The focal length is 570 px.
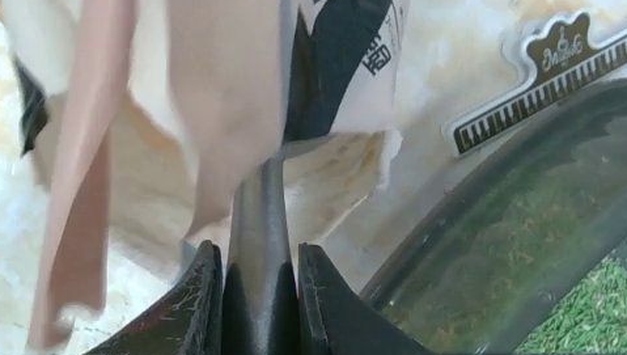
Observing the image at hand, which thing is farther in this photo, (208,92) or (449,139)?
(449,139)

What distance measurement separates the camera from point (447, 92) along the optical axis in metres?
0.315

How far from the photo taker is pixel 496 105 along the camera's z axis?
309 mm

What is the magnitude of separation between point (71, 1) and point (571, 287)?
0.179 m

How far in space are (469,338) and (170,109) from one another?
5.27 inches

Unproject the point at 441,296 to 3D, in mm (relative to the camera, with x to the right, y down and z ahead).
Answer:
(48, 45, 217)

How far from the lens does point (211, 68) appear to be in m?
0.123

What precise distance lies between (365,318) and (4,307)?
25.5cm

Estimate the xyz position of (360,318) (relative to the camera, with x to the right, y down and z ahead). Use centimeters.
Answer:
(0.8, 2.3, 9.4)

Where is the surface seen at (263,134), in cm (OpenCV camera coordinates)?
(-1.2, -1.0, 13.2)

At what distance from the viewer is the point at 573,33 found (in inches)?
12.07

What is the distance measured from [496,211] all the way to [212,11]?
159 millimetres

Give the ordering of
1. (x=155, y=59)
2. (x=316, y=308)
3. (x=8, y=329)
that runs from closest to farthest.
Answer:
(x=316, y=308)
(x=155, y=59)
(x=8, y=329)

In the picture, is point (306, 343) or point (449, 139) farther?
point (449, 139)

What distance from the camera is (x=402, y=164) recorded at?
1.023 ft

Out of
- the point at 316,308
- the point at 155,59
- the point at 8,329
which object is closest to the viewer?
the point at 316,308

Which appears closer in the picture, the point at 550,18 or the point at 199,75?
the point at 199,75

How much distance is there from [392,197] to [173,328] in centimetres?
23.0

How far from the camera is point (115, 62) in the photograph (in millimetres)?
118

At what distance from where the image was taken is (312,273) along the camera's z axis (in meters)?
0.117

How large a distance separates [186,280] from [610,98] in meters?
0.215

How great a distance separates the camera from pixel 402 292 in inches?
9.14

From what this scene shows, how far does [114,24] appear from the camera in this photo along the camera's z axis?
0.116 meters
